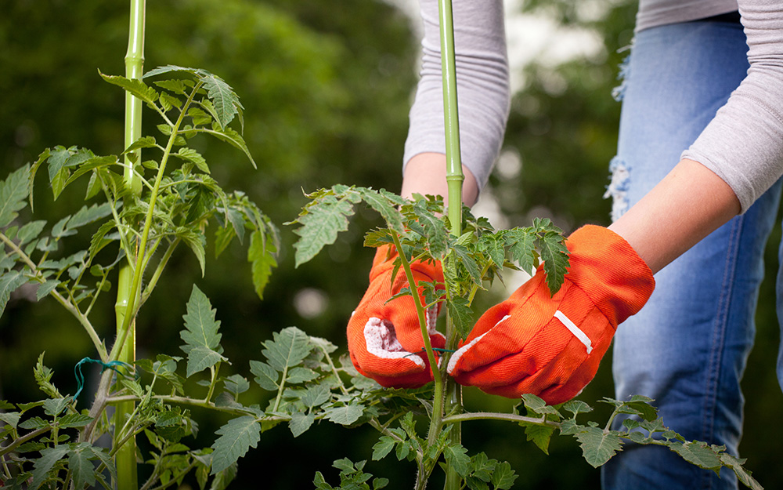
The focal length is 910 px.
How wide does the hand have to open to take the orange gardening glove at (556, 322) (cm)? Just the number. 9.8
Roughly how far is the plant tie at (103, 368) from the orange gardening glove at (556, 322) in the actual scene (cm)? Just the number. 39.9
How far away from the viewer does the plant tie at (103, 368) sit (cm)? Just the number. 80.8
